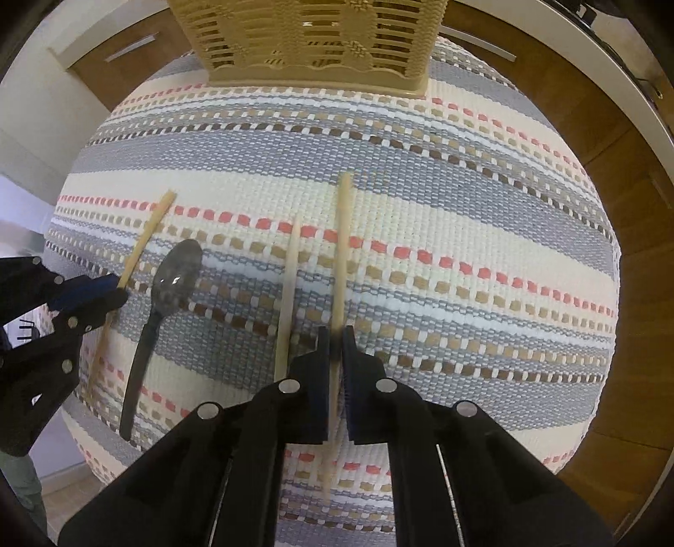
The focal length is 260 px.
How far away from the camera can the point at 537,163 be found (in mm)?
144

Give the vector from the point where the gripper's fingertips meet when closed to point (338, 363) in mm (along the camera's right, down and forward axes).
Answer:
(0, 9, -4)

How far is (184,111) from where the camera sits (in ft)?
0.529

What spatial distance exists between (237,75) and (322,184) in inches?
5.17

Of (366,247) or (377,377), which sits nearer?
(377,377)

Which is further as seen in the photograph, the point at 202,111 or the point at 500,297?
the point at 202,111

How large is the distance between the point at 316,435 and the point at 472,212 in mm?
143

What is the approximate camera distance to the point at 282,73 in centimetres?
14.8

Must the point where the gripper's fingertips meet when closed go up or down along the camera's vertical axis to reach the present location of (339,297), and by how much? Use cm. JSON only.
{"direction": "up", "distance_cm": 2.4}

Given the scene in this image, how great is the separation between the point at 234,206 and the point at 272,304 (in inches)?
2.51

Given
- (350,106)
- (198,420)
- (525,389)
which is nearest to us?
(198,420)

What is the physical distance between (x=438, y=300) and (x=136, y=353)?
19.2cm

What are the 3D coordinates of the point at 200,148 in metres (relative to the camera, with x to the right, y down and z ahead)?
(-0.098, -0.091, 0.153)

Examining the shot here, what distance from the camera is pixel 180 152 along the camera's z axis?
154 millimetres

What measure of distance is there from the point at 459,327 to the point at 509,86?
0.770ft

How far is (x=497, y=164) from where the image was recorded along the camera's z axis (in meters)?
0.144

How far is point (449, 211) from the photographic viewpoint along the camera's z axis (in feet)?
0.457

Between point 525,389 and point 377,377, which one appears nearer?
point 377,377

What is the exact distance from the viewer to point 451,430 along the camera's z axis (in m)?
0.061

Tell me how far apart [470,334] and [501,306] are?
27 mm

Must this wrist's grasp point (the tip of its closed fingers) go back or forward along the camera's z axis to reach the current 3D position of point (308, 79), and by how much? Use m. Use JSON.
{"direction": "forward", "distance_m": 0.023}

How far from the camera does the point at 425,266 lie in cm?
13.5

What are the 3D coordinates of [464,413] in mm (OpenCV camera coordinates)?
(39, 42, 62)

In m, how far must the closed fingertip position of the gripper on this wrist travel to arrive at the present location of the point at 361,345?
0.012

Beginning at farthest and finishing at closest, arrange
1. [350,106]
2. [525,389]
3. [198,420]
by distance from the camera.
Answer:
1. [350,106]
2. [525,389]
3. [198,420]

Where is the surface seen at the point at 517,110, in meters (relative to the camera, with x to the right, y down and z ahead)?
(0.160, -0.144, 0.152)

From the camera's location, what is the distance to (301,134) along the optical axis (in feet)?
0.493
